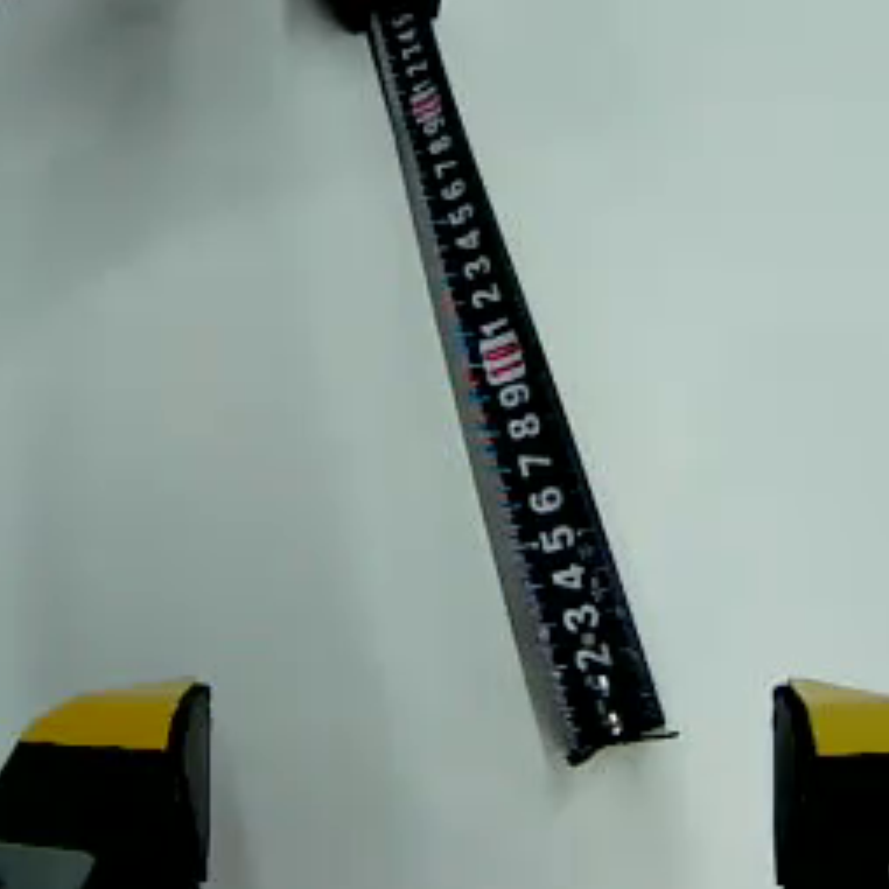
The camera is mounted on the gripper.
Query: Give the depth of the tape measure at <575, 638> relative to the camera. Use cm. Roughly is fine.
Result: 15 cm.
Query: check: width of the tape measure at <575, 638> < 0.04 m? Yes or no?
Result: Yes.
